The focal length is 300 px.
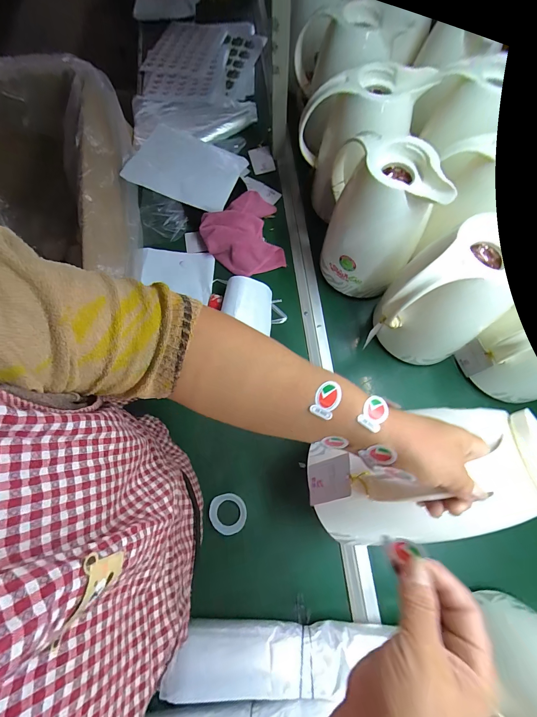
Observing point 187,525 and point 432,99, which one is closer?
point 187,525

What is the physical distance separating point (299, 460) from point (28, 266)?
45.6cm

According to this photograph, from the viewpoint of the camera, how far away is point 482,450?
0.254 meters

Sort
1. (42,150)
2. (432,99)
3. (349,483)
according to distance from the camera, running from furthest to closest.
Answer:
(42,150) → (432,99) → (349,483)

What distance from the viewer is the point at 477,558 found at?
0.511 meters

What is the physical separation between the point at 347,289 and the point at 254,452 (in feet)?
1.154

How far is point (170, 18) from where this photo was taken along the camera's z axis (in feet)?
2.707

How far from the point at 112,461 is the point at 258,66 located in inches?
41.52

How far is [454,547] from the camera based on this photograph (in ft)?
1.732

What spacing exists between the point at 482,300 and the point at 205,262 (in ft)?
1.621

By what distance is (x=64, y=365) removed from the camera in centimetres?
19.2

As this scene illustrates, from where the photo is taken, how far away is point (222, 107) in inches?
29.21

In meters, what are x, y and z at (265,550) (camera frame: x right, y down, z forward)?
(-0.005, 0.295, 0.467)

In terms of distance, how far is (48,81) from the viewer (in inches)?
23.09

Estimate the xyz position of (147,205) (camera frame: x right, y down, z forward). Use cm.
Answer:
(-26.7, -33.6, 66.7)

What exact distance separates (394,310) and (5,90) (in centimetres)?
86.2

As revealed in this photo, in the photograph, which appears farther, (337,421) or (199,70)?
(199,70)

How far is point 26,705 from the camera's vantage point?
0.150 m

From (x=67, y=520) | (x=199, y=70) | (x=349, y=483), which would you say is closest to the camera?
(x=67, y=520)

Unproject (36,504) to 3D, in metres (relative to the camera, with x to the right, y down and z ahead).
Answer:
(-0.136, 0.085, 0.177)

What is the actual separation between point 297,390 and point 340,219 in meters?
0.390

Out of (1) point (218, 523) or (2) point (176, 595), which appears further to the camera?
(1) point (218, 523)

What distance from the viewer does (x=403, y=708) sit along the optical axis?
0.541 ft
